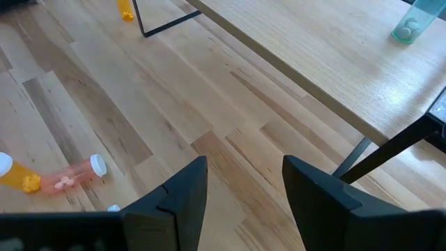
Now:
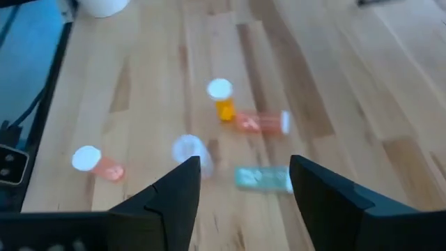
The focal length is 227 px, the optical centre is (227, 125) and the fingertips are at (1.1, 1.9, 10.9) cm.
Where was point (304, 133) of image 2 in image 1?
[123, 165]
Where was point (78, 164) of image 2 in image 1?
out of view
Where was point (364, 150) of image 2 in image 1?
[180, 157]
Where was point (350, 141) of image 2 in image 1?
[167, 154]
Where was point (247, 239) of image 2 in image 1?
out of view
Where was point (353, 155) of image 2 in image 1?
[172, 165]
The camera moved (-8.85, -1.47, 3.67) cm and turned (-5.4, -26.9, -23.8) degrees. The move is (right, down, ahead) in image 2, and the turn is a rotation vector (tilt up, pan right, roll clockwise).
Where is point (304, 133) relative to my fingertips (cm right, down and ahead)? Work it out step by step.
Match in image 1: (123, 165)
Lens distortion: small
Without the rotation = (123, 165) rotated by (5.4, 26.9, 23.8) degrees = (231, 121)
Disparity in x = 231 - 304 = -73 px
Pixels from centre = 231 - 227 = 4 px
Depth = (focal length * move right - pixels from centre * move ahead) / disparity = (227 * (-8.85) - 4 * 3.67) / (-73) = (-2008.95 - 14.68) / (-73) = -2023.63 / (-73) = 27.7 cm
Right of the camera = (x - centre x) * depth / focal length = (304 - 227) * 27.7 / 227 = 9.4 cm
Down from the camera = (y - centre y) * depth / focal length = (133 - 125) * 27.7 / 227 = 1.0 cm
Offset = (right, down, depth) - fingertips = (9.4, 1.0, 27.7) - (1.1, 1.9, 10.9) = (8.3, -0.9, 16.8) cm
Would closing now pinch that exact spot? no
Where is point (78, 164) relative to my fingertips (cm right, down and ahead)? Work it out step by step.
Match in image 1: out of view, so can't triangulate
Depth by eye ~ 23.0 cm
Right of the camera ~ -15.4 cm
Down from the camera ~ 4.0 cm
Offset = (right, down, depth) - fingertips = (-15.4, 4.0, 23.0) - (1.1, 1.9, 10.9) = (-16.5, 2.1, 12.1) cm
Would closing now pinch that exact spot? no
